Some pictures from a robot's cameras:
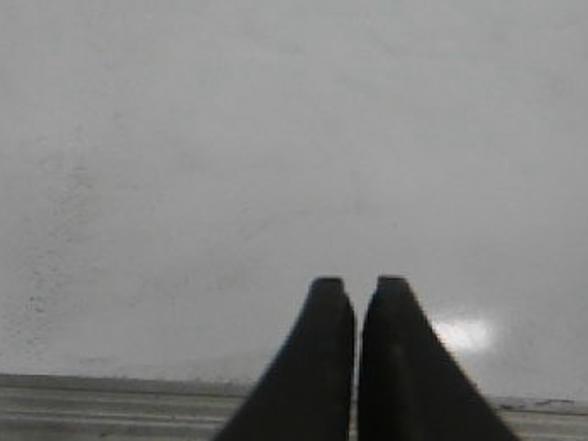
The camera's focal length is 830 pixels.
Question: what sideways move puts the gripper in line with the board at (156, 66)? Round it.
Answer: 2 inches to the left, roughly.

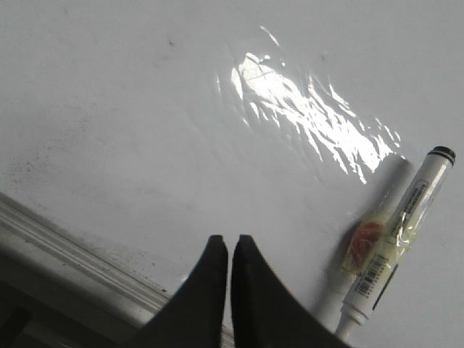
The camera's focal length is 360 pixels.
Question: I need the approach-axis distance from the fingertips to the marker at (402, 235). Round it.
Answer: 3 inches or so.

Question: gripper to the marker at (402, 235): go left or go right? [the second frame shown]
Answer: Right.

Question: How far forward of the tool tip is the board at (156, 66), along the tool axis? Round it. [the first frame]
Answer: Looks like 4 inches.

